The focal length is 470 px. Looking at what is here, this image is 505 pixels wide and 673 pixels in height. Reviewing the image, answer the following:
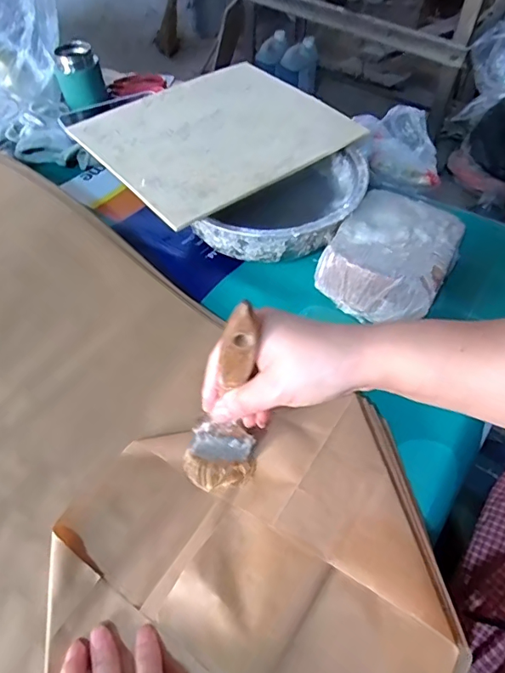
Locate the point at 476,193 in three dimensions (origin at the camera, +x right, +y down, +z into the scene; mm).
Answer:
(791, -506, 1677)

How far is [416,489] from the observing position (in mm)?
400

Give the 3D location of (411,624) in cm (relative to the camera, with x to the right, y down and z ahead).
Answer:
(10.0, 18.2, 30.0)

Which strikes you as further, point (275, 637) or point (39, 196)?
point (39, 196)

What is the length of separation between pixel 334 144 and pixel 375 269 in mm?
188

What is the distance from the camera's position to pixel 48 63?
695mm

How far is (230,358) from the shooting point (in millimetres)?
306

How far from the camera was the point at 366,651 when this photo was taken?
11.80 inches

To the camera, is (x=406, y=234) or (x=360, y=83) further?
(x=360, y=83)

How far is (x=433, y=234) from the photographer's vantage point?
49.7 centimetres

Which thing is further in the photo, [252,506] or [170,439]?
[170,439]

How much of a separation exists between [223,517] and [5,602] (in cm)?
15.3

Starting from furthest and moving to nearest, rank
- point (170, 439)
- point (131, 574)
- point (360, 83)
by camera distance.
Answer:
point (360, 83)
point (170, 439)
point (131, 574)

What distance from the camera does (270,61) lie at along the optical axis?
191.4 cm

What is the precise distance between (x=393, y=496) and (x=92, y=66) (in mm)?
714

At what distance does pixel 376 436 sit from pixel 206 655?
0.660 ft

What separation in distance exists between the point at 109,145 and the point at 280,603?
49.0 centimetres

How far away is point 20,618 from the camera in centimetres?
31.4

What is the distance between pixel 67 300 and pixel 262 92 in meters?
0.387

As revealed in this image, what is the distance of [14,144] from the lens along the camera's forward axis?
2.150ft

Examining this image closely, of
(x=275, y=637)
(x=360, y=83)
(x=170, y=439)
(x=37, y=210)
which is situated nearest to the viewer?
(x=275, y=637)

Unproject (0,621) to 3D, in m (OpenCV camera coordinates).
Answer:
(-0.165, 0.186, 0.310)

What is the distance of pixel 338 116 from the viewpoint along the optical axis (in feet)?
1.952
